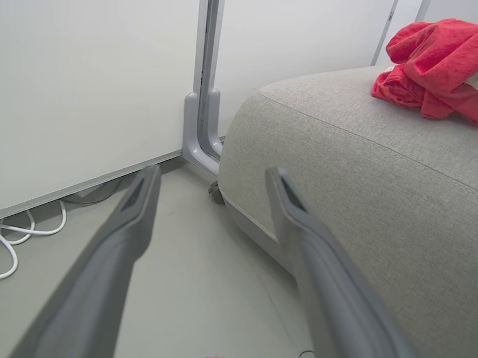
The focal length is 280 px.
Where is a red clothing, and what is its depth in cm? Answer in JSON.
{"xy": [445, 50], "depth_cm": 32.2}
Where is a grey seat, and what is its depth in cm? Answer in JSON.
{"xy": [447, 198], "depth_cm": 28.3}
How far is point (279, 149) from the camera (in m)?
0.42
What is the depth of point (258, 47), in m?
0.80
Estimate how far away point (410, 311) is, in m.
0.32
